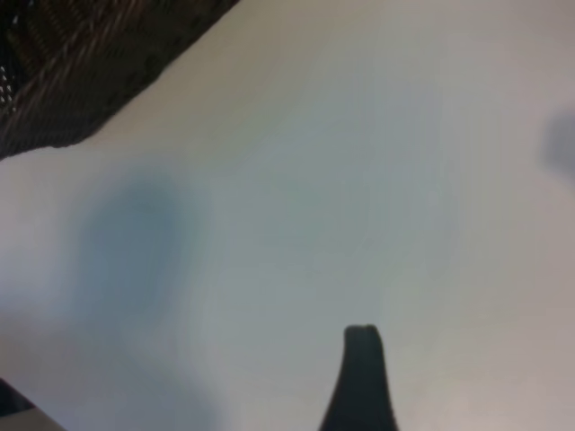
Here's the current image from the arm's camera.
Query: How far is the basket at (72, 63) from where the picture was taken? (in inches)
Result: approx. 11.2 inches
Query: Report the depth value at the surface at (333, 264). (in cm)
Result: approx. 31.5 centimetres
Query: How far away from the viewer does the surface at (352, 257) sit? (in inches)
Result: approx. 12.3 inches
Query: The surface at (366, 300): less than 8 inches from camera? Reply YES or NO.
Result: NO
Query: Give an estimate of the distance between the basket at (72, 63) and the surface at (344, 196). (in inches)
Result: approx. 7.6 inches
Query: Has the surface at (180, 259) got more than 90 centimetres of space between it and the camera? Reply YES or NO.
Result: NO
